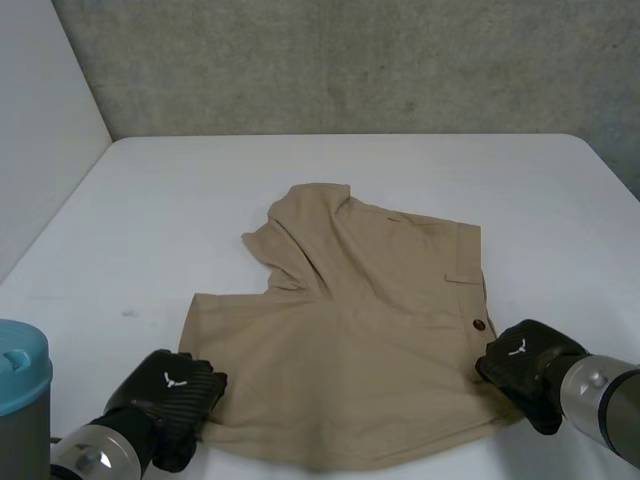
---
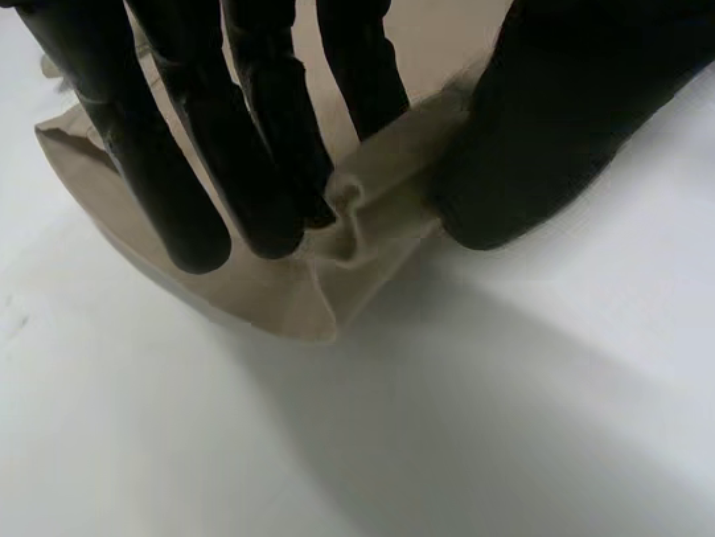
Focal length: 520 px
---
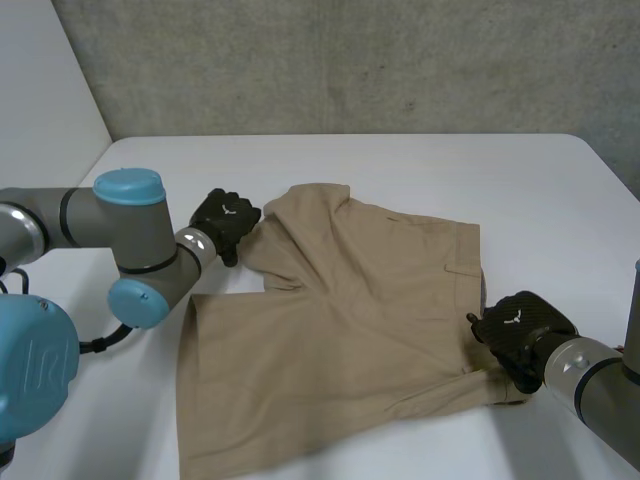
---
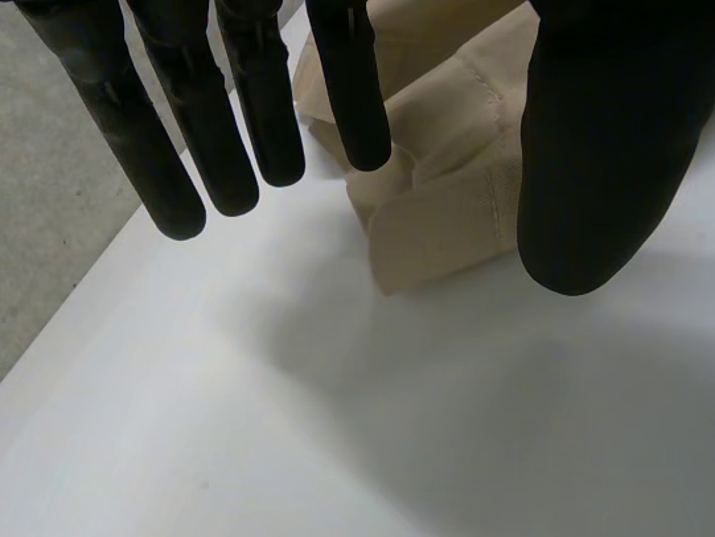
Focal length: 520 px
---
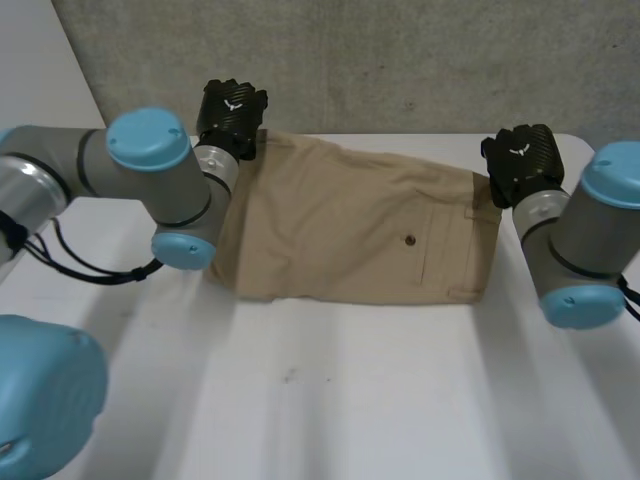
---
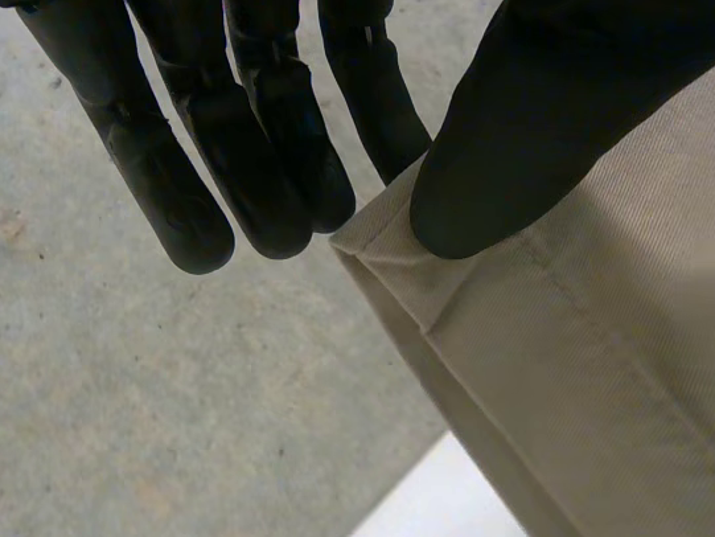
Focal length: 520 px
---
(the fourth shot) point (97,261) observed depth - 47.8 cm
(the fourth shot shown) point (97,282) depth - 43.3 cm
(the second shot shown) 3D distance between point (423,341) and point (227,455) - 7.7 cm
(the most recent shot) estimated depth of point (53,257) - 44.4 cm
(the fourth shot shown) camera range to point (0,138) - 43.2 cm
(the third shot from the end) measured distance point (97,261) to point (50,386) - 17.0 cm
